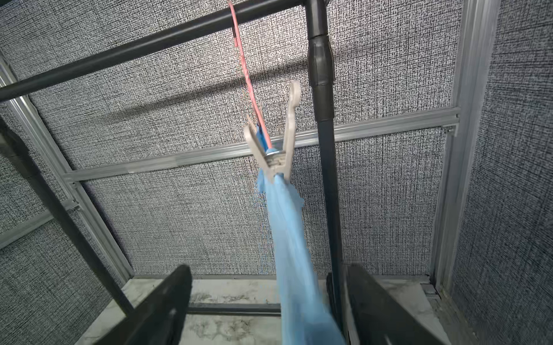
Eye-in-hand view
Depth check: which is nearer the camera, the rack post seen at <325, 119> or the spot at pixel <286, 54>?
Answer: The rack post seen at <325, 119>.
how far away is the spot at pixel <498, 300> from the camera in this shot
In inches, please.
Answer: 16.4 inches.
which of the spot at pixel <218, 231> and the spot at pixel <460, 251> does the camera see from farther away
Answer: The spot at pixel <218, 231>.
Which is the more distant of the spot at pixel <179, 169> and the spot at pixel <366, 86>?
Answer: The spot at pixel <179, 169>.
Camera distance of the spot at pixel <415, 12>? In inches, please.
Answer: 14.0 inches.
